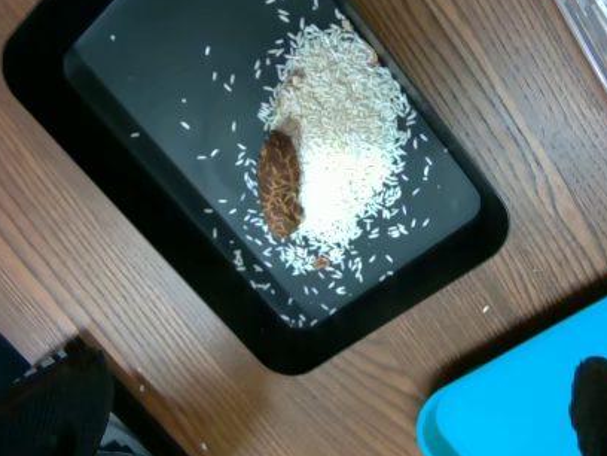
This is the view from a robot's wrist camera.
If the gripper moves 100 millimeters in the direction it points, is it still short of the brown food scrap at pixel x=277, y=178, or not? Answer: Yes
Where does the brown food scrap at pixel x=277, y=178 sit, left or right, with respect to the gripper? Reply in plain English. Answer: Confirmed: left.
